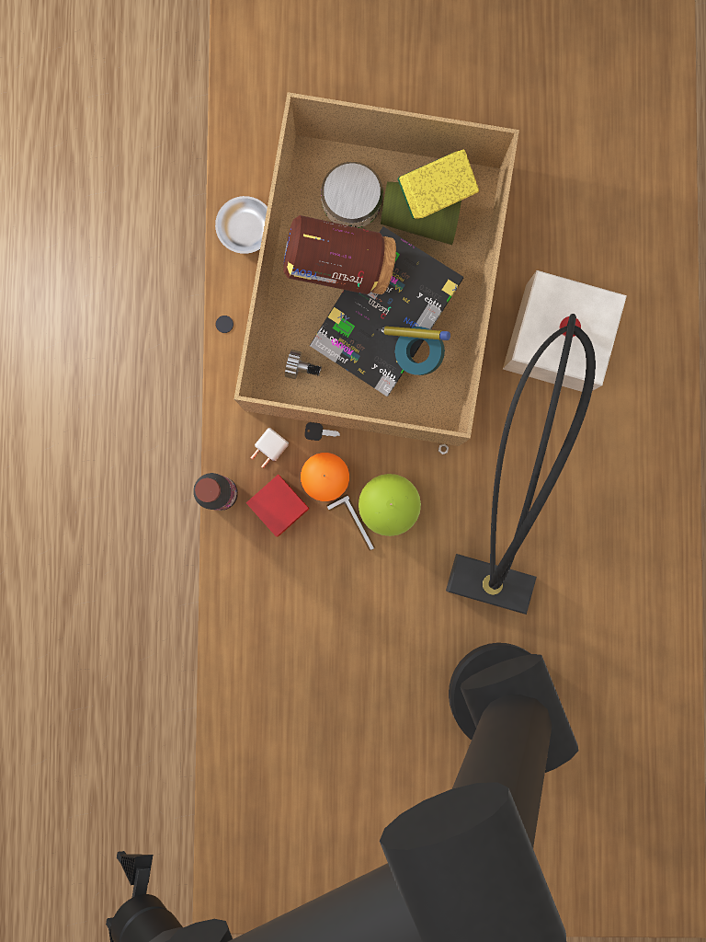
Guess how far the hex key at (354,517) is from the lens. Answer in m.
1.27
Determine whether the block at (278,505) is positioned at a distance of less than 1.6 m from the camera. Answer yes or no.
Yes.
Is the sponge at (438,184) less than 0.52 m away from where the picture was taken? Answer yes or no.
No.
